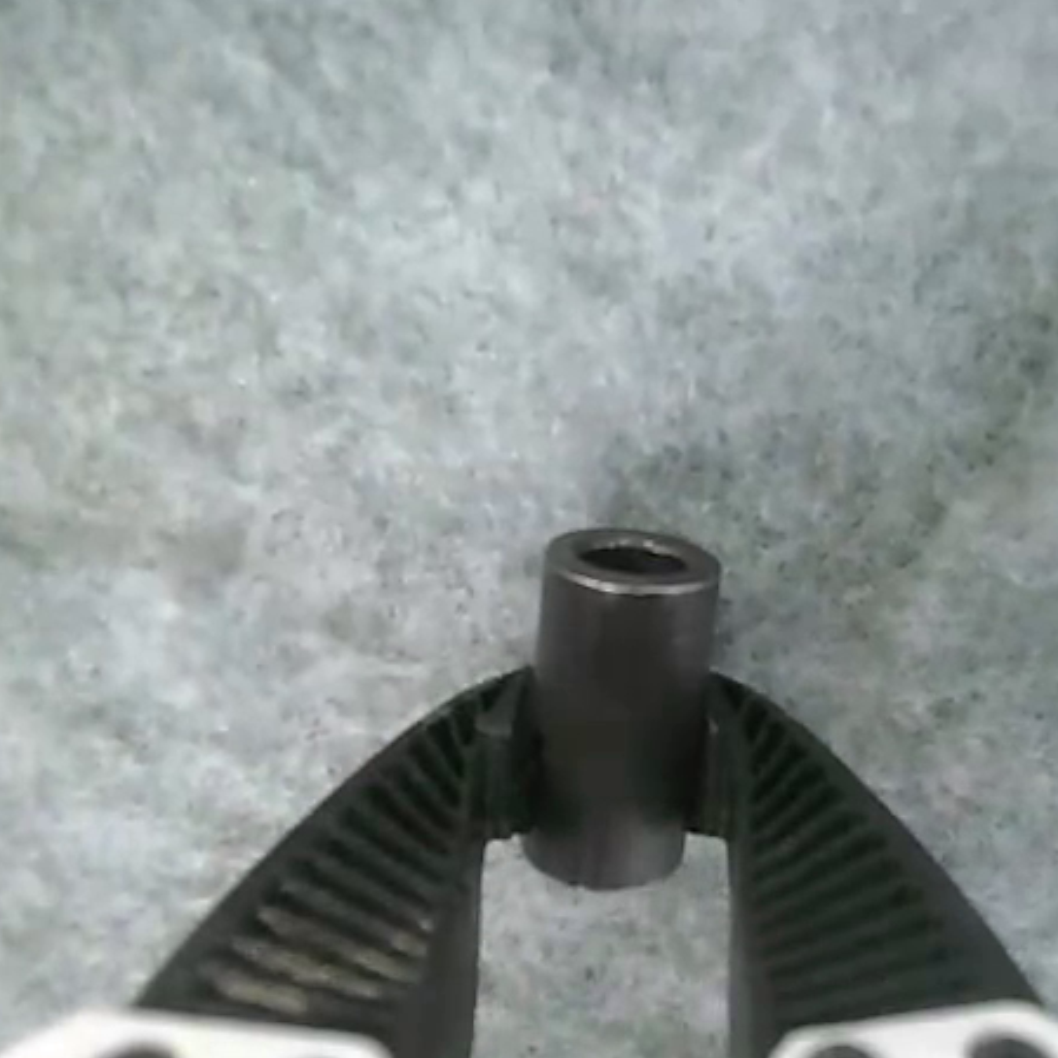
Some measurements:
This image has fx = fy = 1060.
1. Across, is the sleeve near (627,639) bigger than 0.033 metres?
no
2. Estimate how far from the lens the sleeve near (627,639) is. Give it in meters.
0.106 metres
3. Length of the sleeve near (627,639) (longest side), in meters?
0.039 metres
